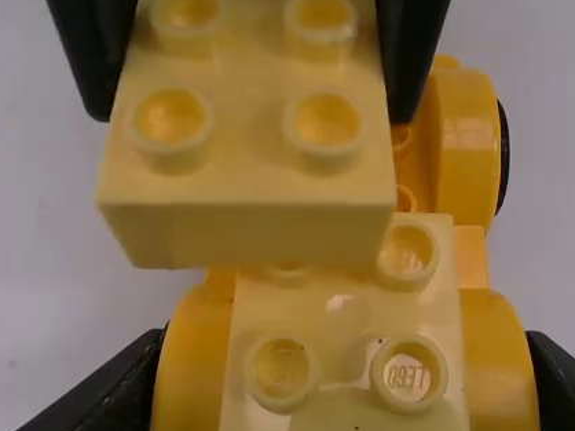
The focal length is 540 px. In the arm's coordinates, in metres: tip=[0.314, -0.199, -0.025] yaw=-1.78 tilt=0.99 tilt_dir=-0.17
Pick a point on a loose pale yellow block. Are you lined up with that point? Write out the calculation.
Loose pale yellow block: at (251, 190)
Going straight down, the gripper lands at: (339, 362)
Error right in the image ≈ -0.007 m
Error up in the image ≈ 0.009 m
Image right, in the arm's axes = (cos(yaw), sin(yaw)) = (cos(-1.78), sin(-1.78)) = (-0.208, -0.978)
Image up, in the arm's axes = (-sin(yaw), cos(yaw)) = (0.978, -0.208)
Move = error right × image right + error up × image up = -0.007 × (-0.208, -0.978) + 0.009 × (0.978, -0.208) = (0.010, 0.005) m
New position = tip + move = (0.314, -0.199) + (0.010, 0.005) = (0.324, -0.194) m
Distance to move = √(0.010² + 0.005²) = 0.011 m
Lined up (within 0.02 m)? 0.011 < 0.02, so yes
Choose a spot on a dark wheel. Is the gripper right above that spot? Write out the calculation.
Dark wheel: at (504, 161)
Going straight down, the gripper lands at: (339, 362)
Error right in the image ≈ 0.033 m
Error up in the image ≈ 0.035 m
Image right, in the arm's axes = (cos(yaw), sin(yaw)) = (cos(-1.78), sin(-1.78)) = (-0.208, -0.978)
Image up, in the arm's axes = (-sin(yaw), cos(yaw)) = (0.978, -0.208)
Move = error right × image right + error up × image up = 0.033 × (-0.208, -0.978) + 0.035 × (0.978, -0.208) = (0.027, -0.040) m
New position = tip + move = (0.314, -0.199) + (0.027, -0.040) = (0.341, -0.239) m
Distance to move = √(0.027² + (-0.040)²) = 0.048 m
Lined up (within 0.02 m)? 0.048 ≥ 0.02, so no
